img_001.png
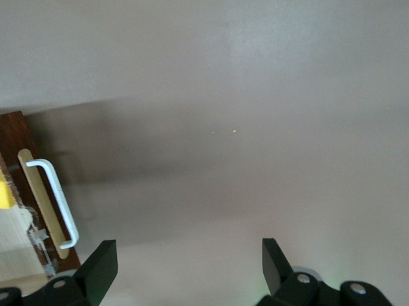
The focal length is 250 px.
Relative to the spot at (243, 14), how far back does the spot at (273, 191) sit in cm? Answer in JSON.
{"estimate_cm": 10.9}
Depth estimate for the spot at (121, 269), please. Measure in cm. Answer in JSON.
{"estimate_cm": 63.0}
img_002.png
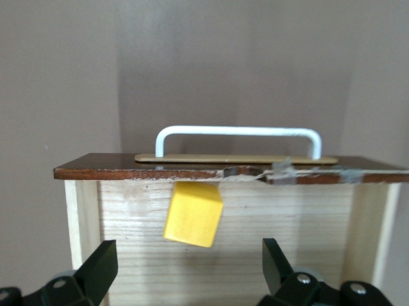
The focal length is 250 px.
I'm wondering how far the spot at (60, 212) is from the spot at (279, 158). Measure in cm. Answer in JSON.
{"estimate_cm": 35.5}
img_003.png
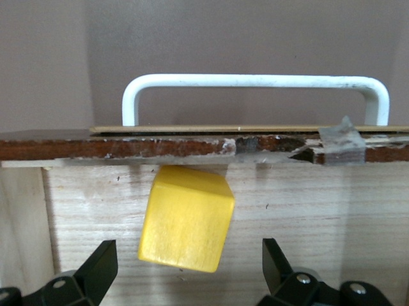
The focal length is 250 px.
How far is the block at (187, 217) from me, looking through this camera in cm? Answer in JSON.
{"estimate_cm": 14.1}
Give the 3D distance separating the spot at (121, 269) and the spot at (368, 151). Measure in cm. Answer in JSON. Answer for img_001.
{"estimate_cm": 65.1}
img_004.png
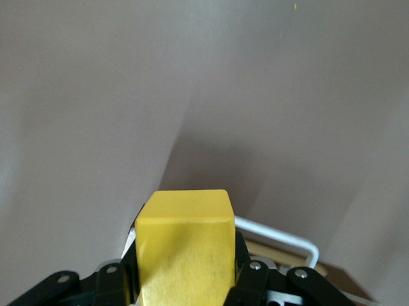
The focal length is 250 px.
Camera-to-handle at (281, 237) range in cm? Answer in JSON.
{"estimate_cm": 34.0}
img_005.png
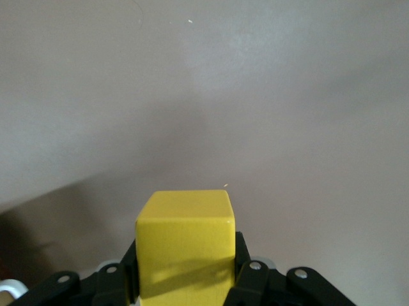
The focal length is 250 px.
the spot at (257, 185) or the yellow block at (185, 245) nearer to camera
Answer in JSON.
{"estimate": "yellow block at (185, 245)"}
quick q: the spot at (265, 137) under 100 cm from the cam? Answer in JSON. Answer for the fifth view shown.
{"estimate": true}
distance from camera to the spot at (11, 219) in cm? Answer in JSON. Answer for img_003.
{"estimate_cm": 14.9}
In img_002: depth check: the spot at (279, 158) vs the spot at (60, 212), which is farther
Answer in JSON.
{"estimate": "spot at (60, 212)"}
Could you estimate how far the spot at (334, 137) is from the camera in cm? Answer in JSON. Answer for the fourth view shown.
{"estimate_cm": 43.7}
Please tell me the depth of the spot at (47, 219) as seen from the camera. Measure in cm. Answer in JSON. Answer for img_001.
{"estimate_cm": 41.7}
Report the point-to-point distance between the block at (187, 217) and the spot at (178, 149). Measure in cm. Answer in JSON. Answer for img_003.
{"estimate_cm": 4.6}
